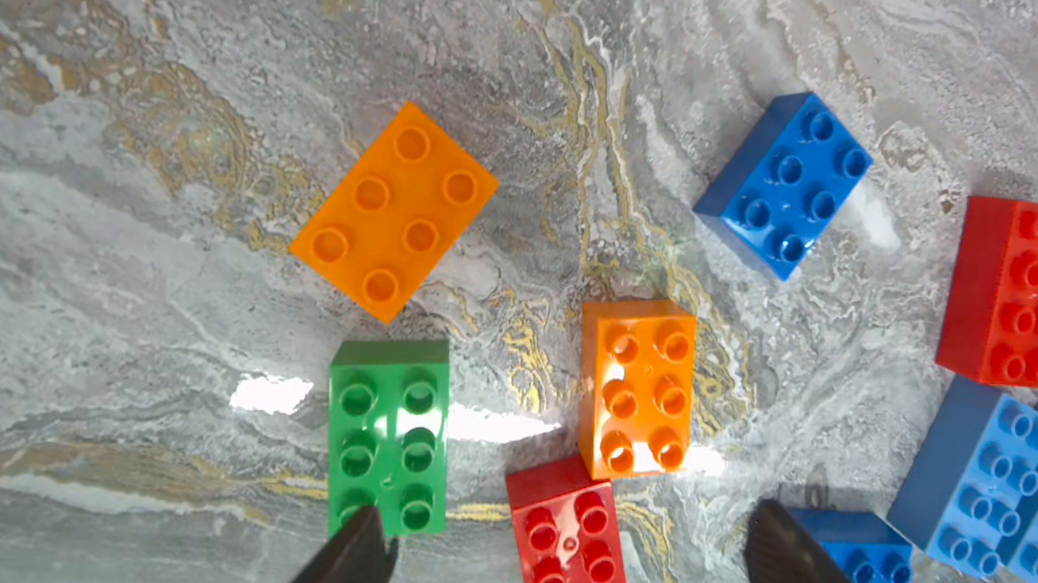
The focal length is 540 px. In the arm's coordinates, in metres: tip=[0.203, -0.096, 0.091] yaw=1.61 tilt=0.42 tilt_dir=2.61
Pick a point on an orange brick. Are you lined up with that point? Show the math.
Orange brick: at (636, 388)
Spot straight below the gripper: (511, 360)
Offset right in the image ≈ 0.036 m
Offset up in the image ≈ -0.003 m
Image right, in the arm's axes = (cos(yaw), sin(yaw)) = (cos(1.61), sin(1.61)) = (-0.039, 0.999)
Image up, in the arm's axes = (-sin(yaw), cos(yaw)) = (-0.999, -0.039)
Move = offset right * image right + offset up * image up = 0.036 * (-0.039, 0.999) + (-0.003) * (-0.999, -0.039) = (0.002, 0.036) m
New position = tip + move = (0.203, -0.096) + (0.002, 0.036) = (0.205, -0.060) m
Length of the move = sqrt(0.002^2 + 0.036^2) = 0.036 m
Lined up (within 0.02 m)? 0.036 >= 0.02, so no
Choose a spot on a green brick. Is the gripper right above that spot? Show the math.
Green brick: at (388, 437)
Spot straight below the gripper: (511, 360)
Offset right in the image ≈ -0.036 m
Offset up in the image ≈ -0.010 m
Image right, in the arm's axes = (cos(yaw), sin(yaw)) = (cos(1.61), sin(1.61)) = (-0.039, 0.999)
Image up, in the arm's axes = (-sin(yaw), cos(yaw)) = (-0.999, -0.039)
Move = offset right * image right + offset up * image up = -0.036 * (-0.039, 0.999) + (-0.010) * (-0.999, -0.039) = (0.011, -0.036) m
New position = tip + move = (0.203, -0.096) + (0.011, -0.036) = (0.214, -0.132) m
Length of the move = sqrt(0.011^2 + (-0.036)^2) = 0.038 m
Lined up (within 0.02 m)? 0.038 >= 0.02, so no
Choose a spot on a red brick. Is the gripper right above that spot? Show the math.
Red brick: at (569, 556)
Spot straight below the gripper: (511, 360)
Offset right in the image ≈ 0.015 m
Offset up in the image ≈ -0.054 m
Image right, in the arm's axes = (cos(yaw), sin(yaw)) = (cos(1.61), sin(1.61)) = (-0.039, 0.999)
Image up, in the arm's axes = (-sin(yaw), cos(yaw)) = (-0.999, -0.039)
Move = offset right * image right + offset up * image up = 0.015 * (-0.039, 0.999) + (-0.054) * (-0.999, -0.039) = (0.053, 0.017) m
New position = tip + move = (0.203, -0.096) + (0.053, 0.017) = (0.256, -0.079) m
Length of the move = sqrt(0.053^2 + 0.017^2) = 0.056 m
Lined up (within 0.02 m)? 0.056 >= 0.02, so no
